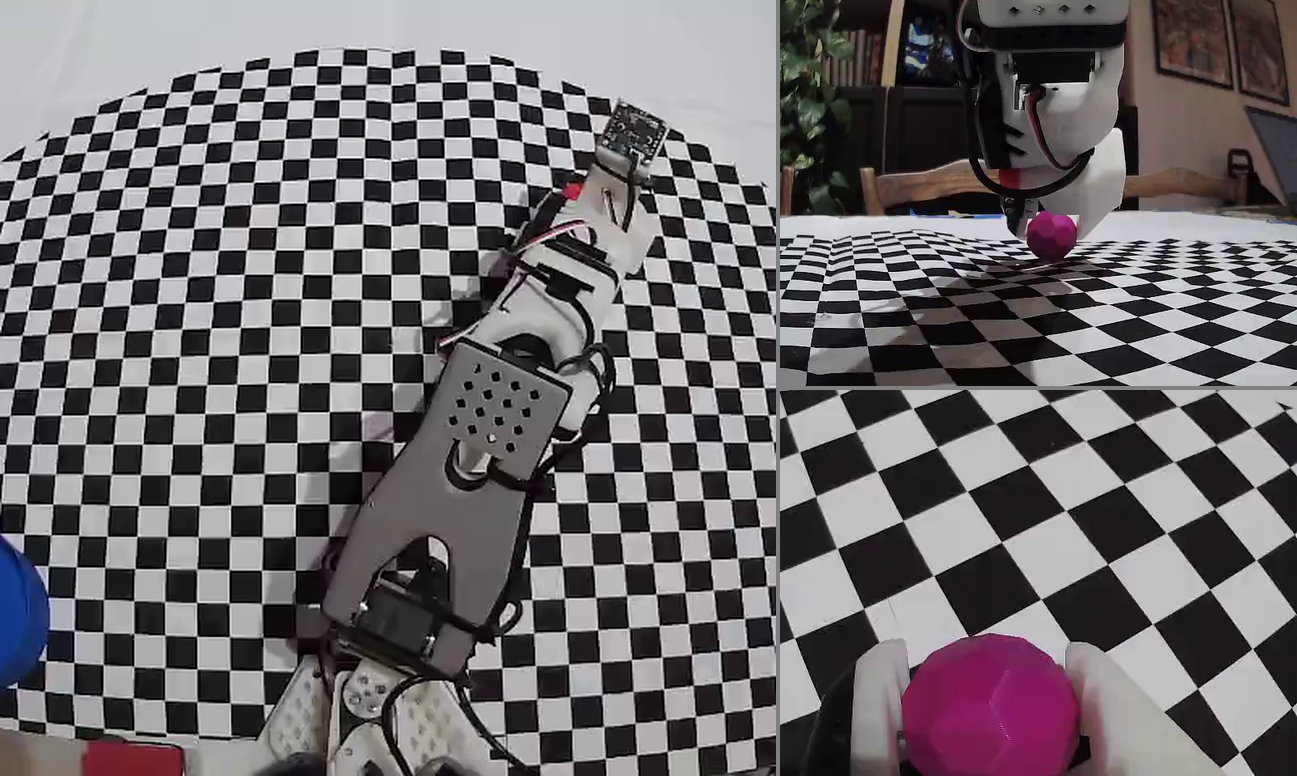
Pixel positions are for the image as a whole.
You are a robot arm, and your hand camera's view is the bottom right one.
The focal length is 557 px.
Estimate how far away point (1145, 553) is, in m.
0.144
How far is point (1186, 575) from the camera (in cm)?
14.0
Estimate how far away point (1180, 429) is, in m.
0.169
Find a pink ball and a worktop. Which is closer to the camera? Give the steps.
Pink ball: pixel (992, 719), depth ≈ 9.0 cm
Worktop: pixel (986, 508), depth ≈ 15.1 cm
Comparison: 9.0 < 15.1
Closer to the camera: pink ball
